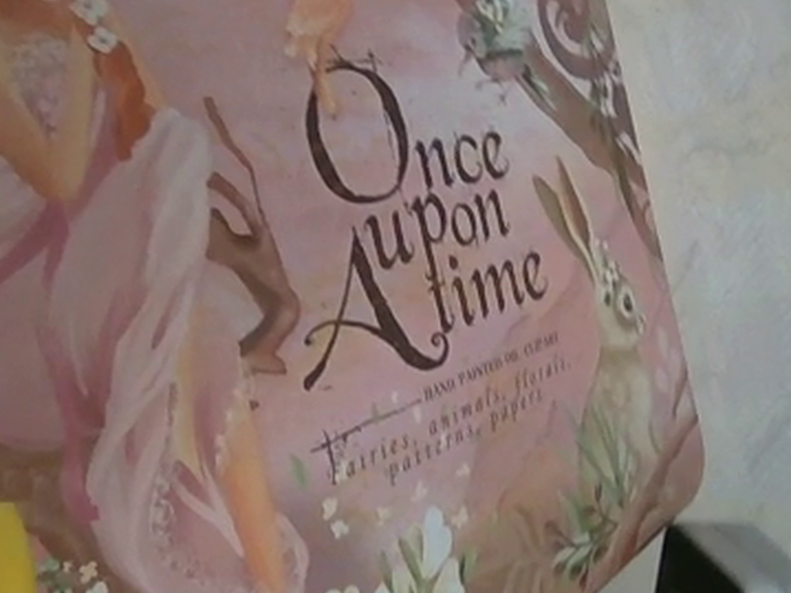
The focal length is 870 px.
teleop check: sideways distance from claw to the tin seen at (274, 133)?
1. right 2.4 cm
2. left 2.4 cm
2
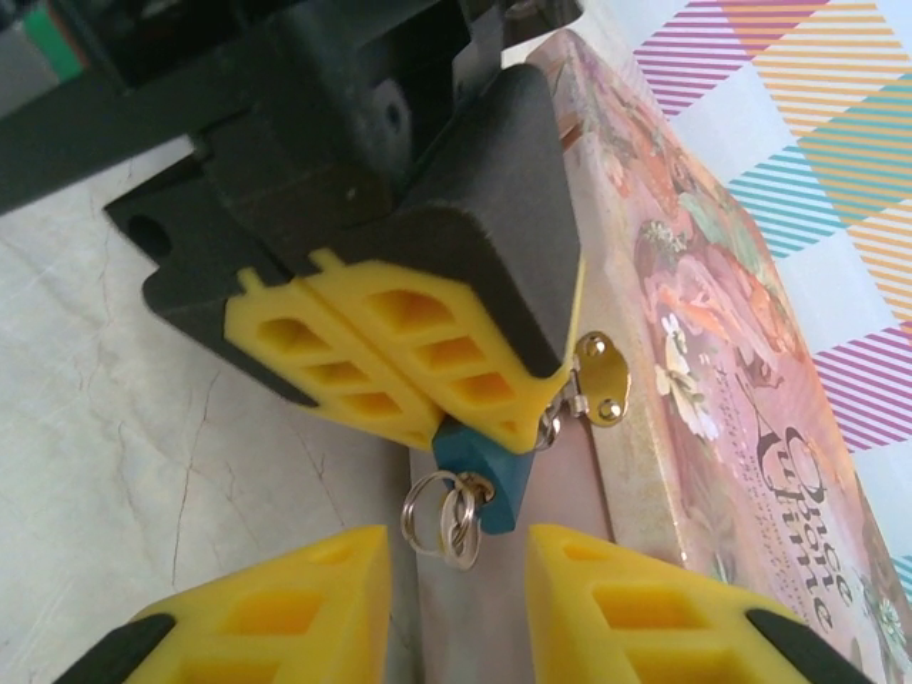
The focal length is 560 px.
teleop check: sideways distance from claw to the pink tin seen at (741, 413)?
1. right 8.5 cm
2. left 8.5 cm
1
